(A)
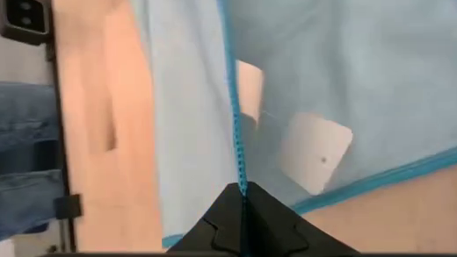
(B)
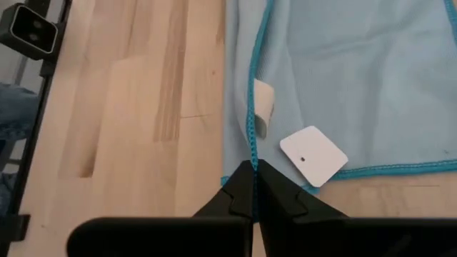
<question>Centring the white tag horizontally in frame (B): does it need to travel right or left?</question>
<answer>left</answer>
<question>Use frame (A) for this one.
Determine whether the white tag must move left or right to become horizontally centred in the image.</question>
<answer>left</answer>
